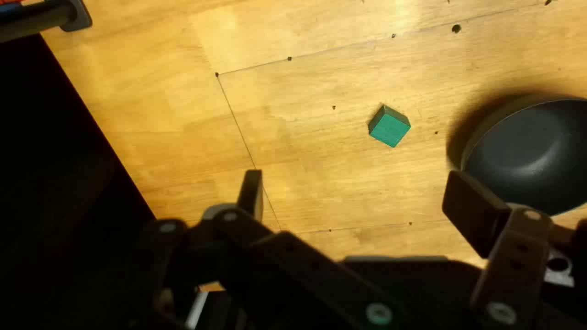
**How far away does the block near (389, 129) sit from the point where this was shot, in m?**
The block near (389, 129) sits about 0.467 m away.

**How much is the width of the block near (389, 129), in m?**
Close to 0.052 m.

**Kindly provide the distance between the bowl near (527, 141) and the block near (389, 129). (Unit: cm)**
Just about 20.2 cm.

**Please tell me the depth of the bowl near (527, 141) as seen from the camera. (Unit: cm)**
Its depth is about 48.1 cm.

